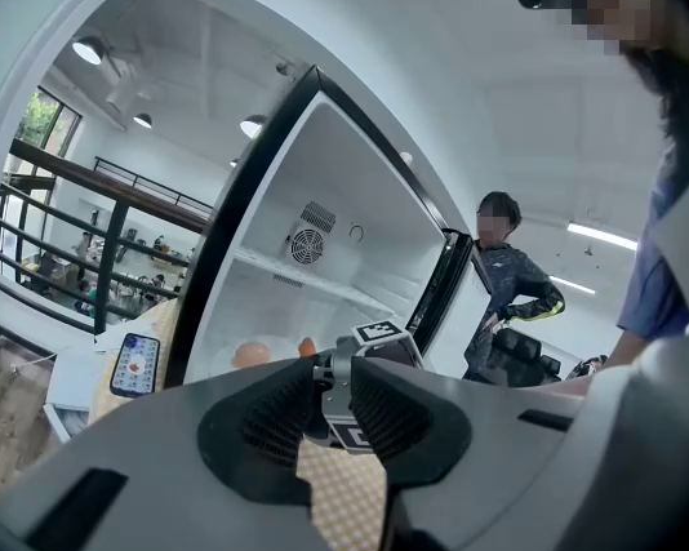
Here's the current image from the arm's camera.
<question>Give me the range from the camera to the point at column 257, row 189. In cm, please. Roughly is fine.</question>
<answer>Estimated at 15 centimetres.</answer>
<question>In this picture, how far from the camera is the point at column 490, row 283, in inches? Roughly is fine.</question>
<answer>Estimated at 23 inches.</answer>
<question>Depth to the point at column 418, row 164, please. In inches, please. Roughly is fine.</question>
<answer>It's 60 inches away.</answer>
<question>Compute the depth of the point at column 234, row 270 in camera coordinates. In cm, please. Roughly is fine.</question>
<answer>It's 35 centimetres away.</answer>
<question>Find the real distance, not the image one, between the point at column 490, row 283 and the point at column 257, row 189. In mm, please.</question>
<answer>Around 720 millimetres.</answer>
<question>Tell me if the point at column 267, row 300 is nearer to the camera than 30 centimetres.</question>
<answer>no</answer>
